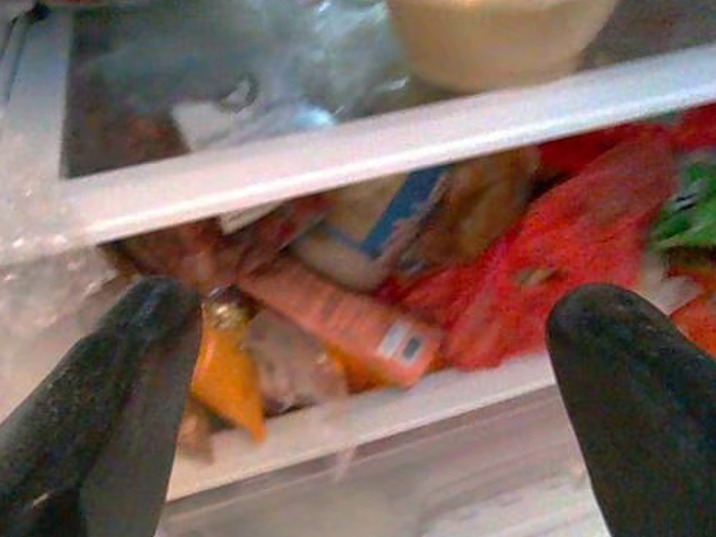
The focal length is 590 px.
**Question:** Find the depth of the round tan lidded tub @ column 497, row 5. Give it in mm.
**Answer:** 233mm

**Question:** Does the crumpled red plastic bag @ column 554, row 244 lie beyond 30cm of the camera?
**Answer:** Yes

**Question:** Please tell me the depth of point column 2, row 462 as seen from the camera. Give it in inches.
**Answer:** 2.3in

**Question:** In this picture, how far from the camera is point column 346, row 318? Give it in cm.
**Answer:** 39.1cm

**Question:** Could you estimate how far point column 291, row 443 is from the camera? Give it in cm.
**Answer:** 39.2cm

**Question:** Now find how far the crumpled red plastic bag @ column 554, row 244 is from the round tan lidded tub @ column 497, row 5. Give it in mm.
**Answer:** 192mm

